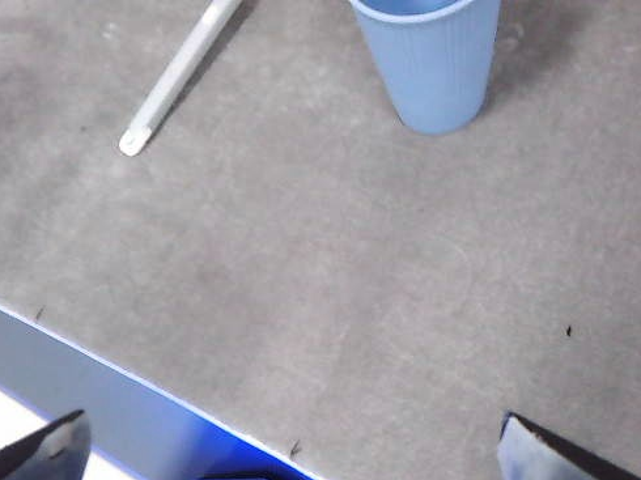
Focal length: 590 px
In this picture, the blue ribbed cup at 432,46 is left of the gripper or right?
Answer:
Right, judging by the image.
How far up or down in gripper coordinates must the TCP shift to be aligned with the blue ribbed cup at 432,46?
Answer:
Go 89mm up.
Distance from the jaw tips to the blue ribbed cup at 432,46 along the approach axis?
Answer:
207mm.
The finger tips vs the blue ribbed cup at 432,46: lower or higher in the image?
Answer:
The finger tips are lower in the image.
